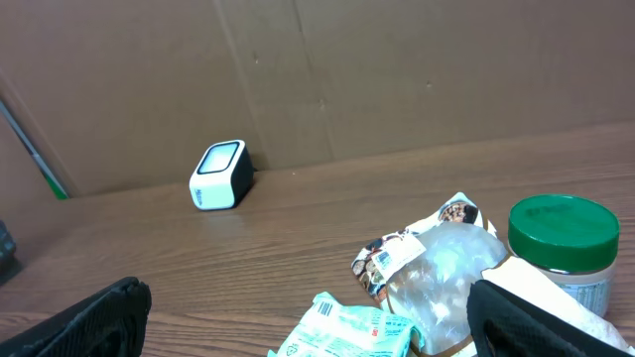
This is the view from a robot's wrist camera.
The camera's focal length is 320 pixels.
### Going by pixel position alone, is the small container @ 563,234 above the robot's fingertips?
Yes.

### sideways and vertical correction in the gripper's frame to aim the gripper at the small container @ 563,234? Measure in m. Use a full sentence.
The in-plane displacement from the gripper axis to the small container @ 563,234 amounts to 0.173 m to the right and 0.058 m down.

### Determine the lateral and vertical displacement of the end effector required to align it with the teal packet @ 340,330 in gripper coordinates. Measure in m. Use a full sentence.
Aligning the claw with the teal packet @ 340,330 in the gripper's own frame takes 0.021 m to the right and 0.158 m down.

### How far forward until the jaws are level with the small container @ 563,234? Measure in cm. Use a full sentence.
Projected onto the approach axis, the distance from the fingertips to the small container @ 563,234 comes to 11.6 cm.

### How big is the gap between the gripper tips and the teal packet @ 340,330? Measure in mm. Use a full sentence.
The teal packet @ 340,330 lies roughly 199 mm from the fingertips.

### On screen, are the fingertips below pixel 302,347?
No.

